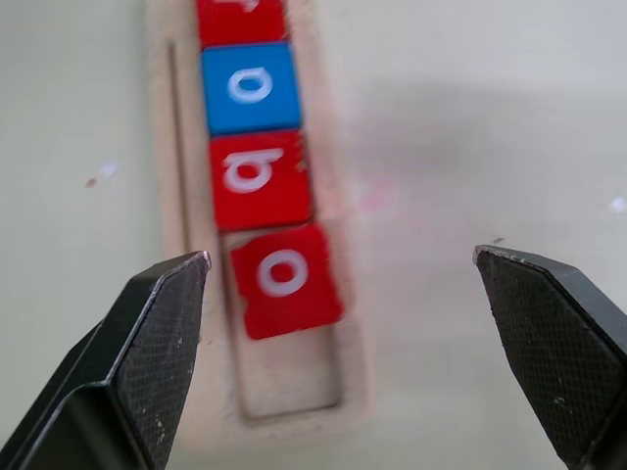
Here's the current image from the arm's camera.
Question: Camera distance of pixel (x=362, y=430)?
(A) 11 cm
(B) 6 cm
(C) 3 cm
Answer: A

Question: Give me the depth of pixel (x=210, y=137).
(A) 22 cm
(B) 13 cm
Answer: B

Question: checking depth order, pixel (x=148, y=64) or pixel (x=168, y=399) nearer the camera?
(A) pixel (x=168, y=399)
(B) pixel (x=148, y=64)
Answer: A

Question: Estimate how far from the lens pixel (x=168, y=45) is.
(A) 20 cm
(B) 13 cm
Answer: B

